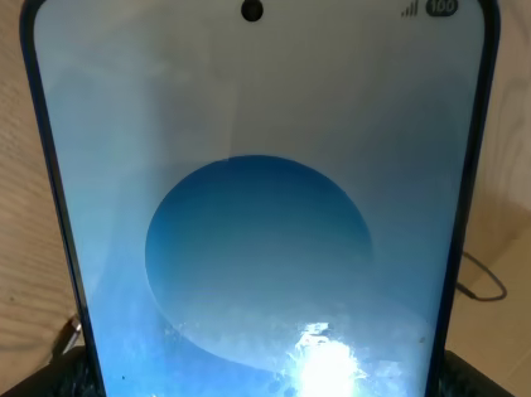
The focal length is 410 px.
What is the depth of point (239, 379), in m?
0.088
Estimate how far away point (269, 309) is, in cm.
8.2
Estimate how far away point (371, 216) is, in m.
0.075
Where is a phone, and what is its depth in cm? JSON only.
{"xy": [260, 125], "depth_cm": 7.0}
